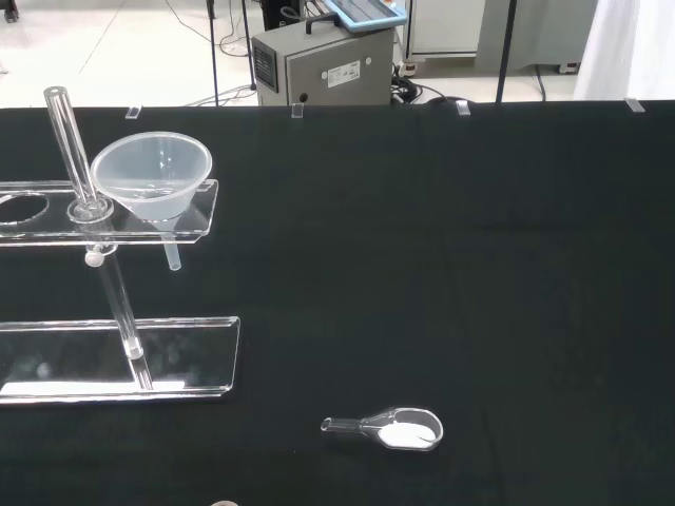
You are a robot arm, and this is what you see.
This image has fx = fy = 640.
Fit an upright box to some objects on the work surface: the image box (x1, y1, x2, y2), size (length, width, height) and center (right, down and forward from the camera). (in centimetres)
- clear plastic scoop: [321, 408, 443, 451]; [10.4, 2.7, 2.0]; [3.9, 15.6, 56.5] cm

